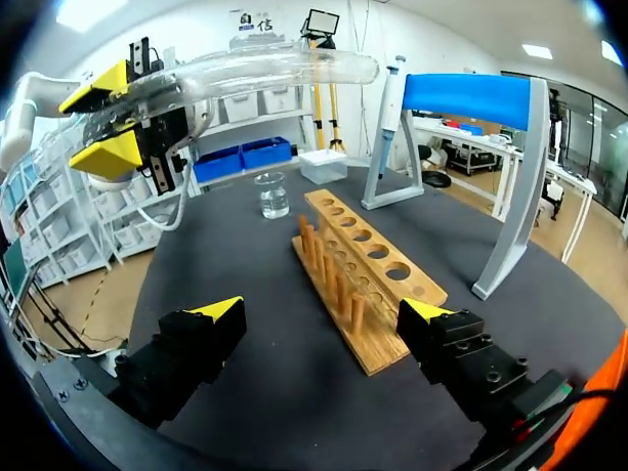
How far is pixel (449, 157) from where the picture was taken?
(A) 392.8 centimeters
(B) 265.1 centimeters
(B) 265.1 centimeters
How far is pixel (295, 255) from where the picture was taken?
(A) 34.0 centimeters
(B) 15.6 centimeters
(A) 34.0 centimeters
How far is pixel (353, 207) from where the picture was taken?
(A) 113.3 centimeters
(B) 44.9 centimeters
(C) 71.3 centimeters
(B) 44.9 centimeters
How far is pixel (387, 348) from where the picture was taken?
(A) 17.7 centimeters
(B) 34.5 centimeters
(A) 17.7 centimeters
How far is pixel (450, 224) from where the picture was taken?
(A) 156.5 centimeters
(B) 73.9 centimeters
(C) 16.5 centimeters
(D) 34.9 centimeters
(D) 34.9 centimeters
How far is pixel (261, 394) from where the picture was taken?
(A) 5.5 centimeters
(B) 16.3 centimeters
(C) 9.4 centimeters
(B) 16.3 centimeters
